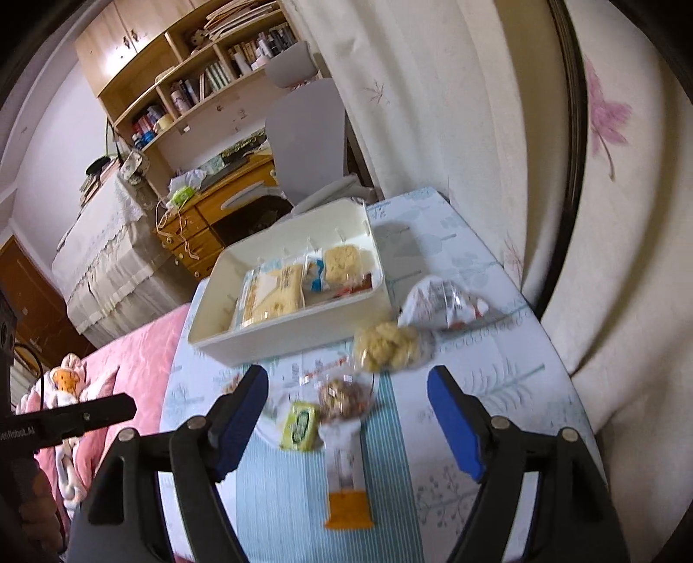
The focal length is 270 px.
Query: Give me the difference in range between the puffed snack bag at (386, 347) and point (361, 479), the first being farther.
Result: From the viewpoint, the puffed snack bag at (386, 347) is farther than point (361, 479) by approximately 71 mm.
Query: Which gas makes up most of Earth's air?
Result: Nitrogen.
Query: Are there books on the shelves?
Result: Yes, there are.
Query: How far away does the rice cake at (342, 262) sit from the point where this was shot?
Result: In this image, the depth of the rice cake at (342, 262) is roughly 420 mm.
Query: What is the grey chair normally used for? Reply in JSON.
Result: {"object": "grey chair", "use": "sitting on"}
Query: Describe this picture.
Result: A gripper reaches over a table with packaged snacks and a white bin of more packets, in a room with a desk, shelves, a bed and pale curtains.
